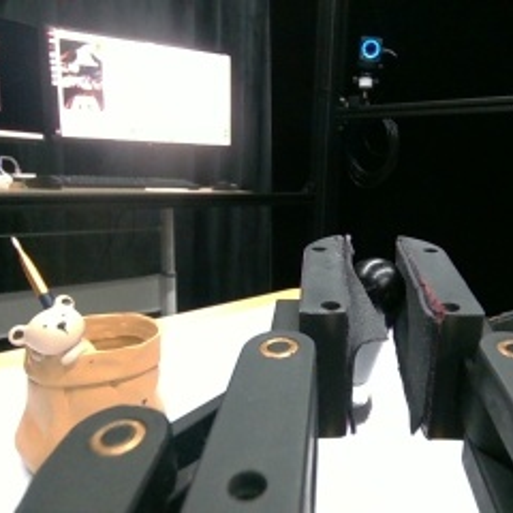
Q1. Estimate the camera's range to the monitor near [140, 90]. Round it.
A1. Maybe 171 cm.

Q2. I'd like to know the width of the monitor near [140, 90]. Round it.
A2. That'd be about 35 cm.

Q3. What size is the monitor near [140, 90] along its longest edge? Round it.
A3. Roughly 63 cm.

